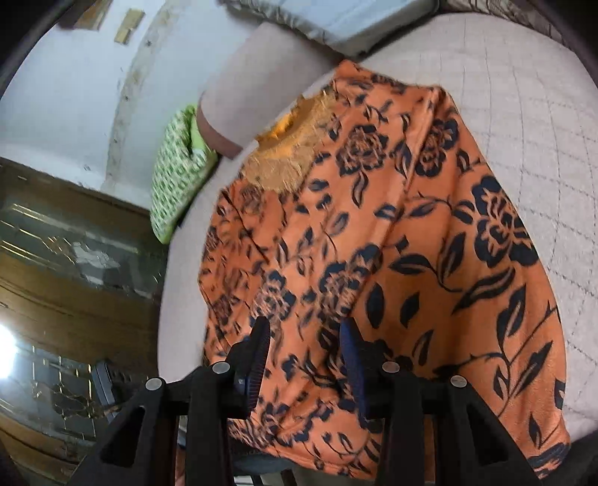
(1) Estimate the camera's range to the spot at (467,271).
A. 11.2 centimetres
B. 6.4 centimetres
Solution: A. 11.2 centimetres
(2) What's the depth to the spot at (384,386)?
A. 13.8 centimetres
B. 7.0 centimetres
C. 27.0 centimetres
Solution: B. 7.0 centimetres
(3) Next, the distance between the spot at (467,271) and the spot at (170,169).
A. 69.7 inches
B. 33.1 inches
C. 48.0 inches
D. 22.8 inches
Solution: B. 33.1 inches
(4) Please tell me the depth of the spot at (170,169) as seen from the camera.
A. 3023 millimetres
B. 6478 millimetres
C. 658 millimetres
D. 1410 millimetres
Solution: C. 658 millimetres
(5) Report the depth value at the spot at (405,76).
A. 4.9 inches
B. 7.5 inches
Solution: B. 7.5 inches
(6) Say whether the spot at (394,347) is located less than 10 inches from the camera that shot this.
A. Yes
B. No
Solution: A. Yes
